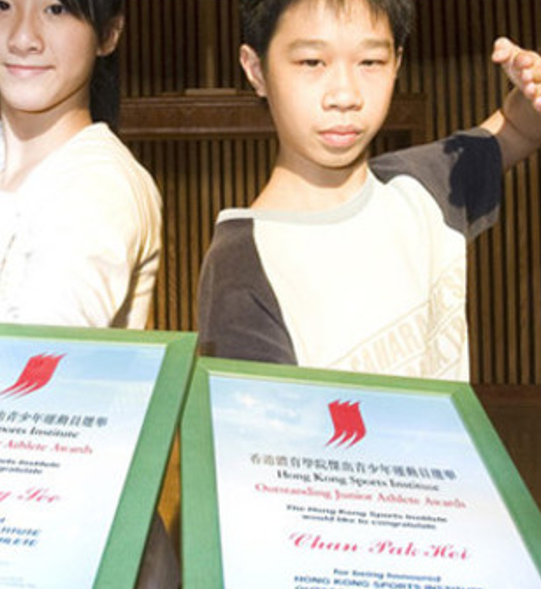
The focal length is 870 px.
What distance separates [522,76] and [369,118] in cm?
27

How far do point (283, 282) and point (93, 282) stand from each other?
284 mm

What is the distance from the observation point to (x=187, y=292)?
543 cm

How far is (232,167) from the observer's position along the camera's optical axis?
5.46 meters

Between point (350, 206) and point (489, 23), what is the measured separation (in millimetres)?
4578

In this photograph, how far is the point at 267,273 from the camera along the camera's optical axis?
1.21 m

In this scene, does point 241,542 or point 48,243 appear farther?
point 48,243

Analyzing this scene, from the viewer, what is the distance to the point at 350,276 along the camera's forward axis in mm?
1226

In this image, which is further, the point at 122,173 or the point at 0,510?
the point at 122,173

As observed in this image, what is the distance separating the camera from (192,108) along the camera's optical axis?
370 centimetres

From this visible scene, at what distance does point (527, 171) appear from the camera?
5530mm

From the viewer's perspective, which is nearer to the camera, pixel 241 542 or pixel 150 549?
pixel 241 542

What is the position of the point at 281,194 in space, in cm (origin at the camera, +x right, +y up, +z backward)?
(2, 15, -130)

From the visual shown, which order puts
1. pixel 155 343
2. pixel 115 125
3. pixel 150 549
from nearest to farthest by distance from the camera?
pixel 155 343 → pixel 150 549 → pixel 115 125

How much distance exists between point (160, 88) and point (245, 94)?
191 centimetres

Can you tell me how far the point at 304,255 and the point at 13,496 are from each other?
22.9 inches

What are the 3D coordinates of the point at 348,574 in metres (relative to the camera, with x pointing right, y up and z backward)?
(0.06, -0.24, -0.78)

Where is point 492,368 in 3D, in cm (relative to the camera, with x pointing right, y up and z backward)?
(134, -44, -553)

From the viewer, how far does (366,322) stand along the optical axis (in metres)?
1.21

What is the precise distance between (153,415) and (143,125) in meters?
3.08

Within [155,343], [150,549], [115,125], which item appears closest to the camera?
[155,343]

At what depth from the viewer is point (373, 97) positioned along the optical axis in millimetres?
1217

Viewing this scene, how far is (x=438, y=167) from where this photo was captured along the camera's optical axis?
54.4 inches
